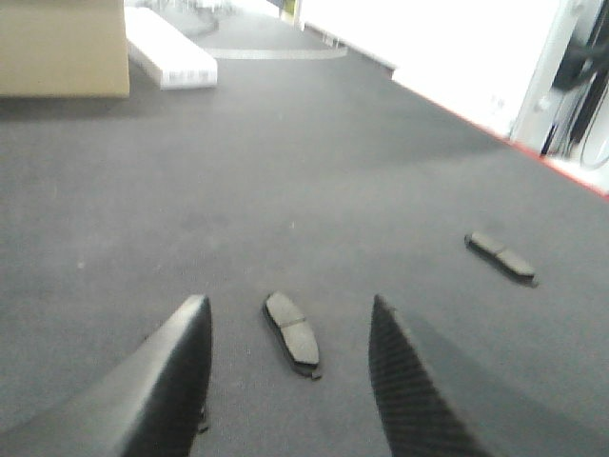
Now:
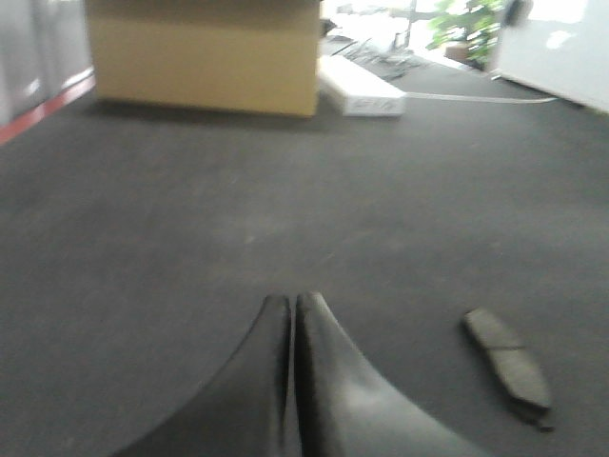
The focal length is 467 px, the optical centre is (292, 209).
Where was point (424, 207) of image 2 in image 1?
[237, 196]
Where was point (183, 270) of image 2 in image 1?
[20, 311]
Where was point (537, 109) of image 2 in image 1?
[333, 66]
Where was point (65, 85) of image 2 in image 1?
out of view
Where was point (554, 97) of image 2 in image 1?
[348, 49]
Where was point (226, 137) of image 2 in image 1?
[36, 136]
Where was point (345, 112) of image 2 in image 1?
[163, 85]
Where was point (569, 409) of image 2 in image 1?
[332, 359]
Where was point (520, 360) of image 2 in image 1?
[301, 331]
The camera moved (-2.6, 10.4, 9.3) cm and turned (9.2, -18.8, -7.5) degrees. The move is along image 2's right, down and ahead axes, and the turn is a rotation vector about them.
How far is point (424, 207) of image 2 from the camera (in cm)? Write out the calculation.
Match in image 1: (237, 196)
Lens distortion: small
With the camera's turn undone = (237, 196) rotated by (-9.2, 18.8, 7.5) degrees = (389, 275)
Shift in y = 275 - 207 = 68 px
Pixels from centre = 275 - 209 = 66 px
Depth = (focal length * move down - pixels from centre * move ahead) / shift = (467 * 10.4 - 66 * 9.3) / 68 = (4856.8 - 613.8) / 68 = 4243 / 68 = 62.4 cm
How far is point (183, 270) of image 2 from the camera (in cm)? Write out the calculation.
Match in image 1: (20, 311)
Lens distortion: small
With the camera's turn undone = (20, 311) rotated by (-9.2, 18.8, 7.5) degrees = (177, 351)
Shift in y = 351 - 270 = 81 px
Pixels from centre = 351 - 209 = 142 px
Depth = (focal length * move down - pixels from centre * move ahead) / shift = (467 * 10.4 - 142 * 9.3) / 81 = (4856.8 - 1320.6) / 81 = 3536.2 / 81 = 43.7 cm
